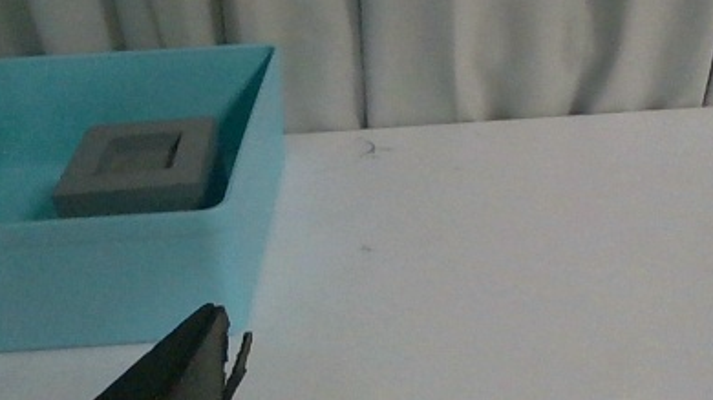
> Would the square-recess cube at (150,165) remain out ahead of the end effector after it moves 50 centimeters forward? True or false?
False.
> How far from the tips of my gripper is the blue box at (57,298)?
0.400 meters.
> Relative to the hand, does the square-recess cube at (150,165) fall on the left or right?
Left.
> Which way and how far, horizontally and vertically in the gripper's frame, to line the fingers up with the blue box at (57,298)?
Left 0.229 meters; down 0.218 meters.
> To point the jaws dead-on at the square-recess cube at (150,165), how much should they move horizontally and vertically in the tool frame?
Left 0.196 meters; down 0.180 meters.
